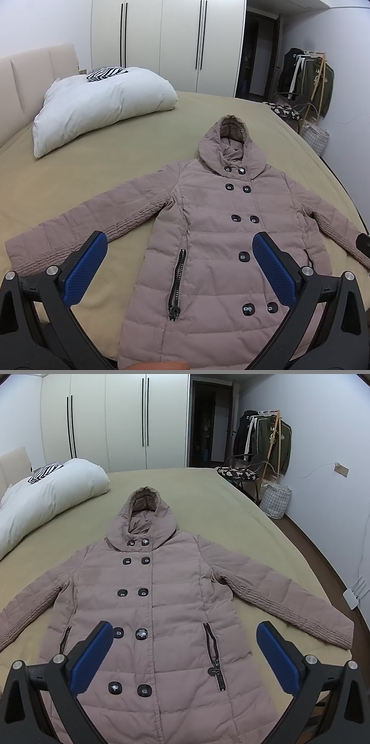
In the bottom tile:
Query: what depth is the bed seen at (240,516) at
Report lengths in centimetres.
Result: Approx. 74.5 centimetres
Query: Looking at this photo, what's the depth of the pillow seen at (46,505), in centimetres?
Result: Approx. 66.8 centimetres
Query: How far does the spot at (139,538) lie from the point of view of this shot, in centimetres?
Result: Approx. 54.6 centimetres
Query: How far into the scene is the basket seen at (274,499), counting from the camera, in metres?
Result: Approx. 1.753 metres
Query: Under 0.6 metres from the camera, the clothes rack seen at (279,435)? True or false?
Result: False
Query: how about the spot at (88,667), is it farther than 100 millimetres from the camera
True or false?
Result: False
